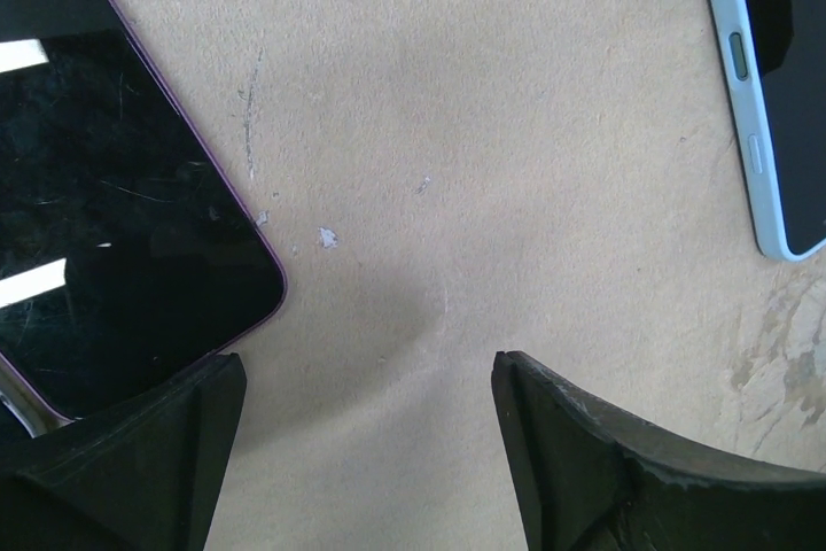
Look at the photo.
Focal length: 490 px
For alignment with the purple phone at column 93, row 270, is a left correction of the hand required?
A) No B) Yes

B) Yes

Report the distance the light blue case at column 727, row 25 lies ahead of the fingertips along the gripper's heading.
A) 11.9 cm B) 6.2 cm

A) 11.9 cm

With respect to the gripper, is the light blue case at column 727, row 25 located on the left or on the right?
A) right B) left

A) right

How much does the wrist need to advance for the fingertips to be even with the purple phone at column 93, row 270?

0.6 cm

